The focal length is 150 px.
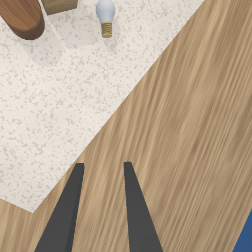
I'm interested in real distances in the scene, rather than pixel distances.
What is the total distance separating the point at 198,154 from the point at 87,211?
7.99 inches

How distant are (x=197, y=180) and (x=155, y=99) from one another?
0.171m

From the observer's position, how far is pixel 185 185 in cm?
27.5

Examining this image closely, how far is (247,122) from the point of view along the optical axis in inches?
11.98

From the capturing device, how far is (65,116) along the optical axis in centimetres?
18.2

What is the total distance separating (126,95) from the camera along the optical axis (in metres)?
0.207

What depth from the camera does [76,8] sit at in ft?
0.554

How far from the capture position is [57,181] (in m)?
0.190

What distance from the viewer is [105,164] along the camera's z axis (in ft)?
0.698

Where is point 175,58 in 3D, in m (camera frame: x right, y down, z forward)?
(0.068, -0.093, 0.226)

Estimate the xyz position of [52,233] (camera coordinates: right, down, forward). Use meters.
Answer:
(-0.038, 0.055, 0.074)

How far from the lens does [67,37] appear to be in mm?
170

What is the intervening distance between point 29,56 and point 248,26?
1.047 ft

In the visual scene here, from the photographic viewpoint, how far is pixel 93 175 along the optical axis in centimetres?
20.9

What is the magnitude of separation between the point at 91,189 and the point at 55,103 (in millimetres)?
126

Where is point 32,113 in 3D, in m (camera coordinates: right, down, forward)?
(-0.108, -0.015, 0.168)
